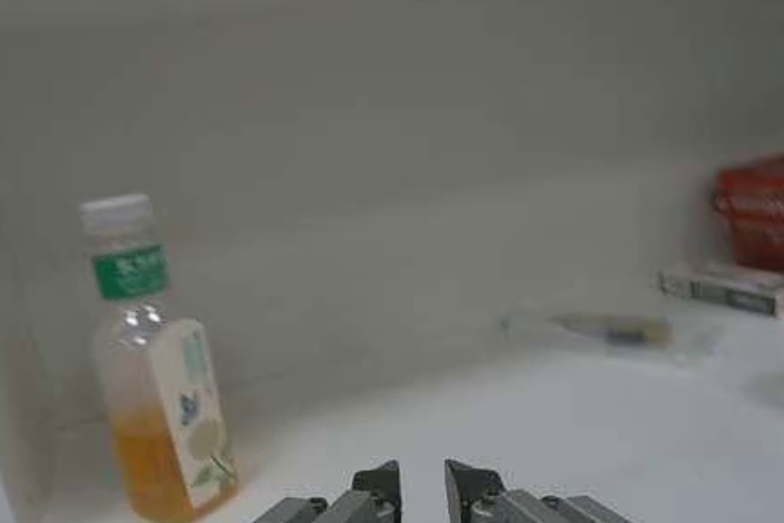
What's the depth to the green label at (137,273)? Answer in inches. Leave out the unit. 15.7
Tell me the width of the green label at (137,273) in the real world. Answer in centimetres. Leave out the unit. 3.6
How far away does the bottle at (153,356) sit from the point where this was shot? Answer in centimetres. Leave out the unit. 39.5
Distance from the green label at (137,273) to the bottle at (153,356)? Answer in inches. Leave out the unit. 1.9
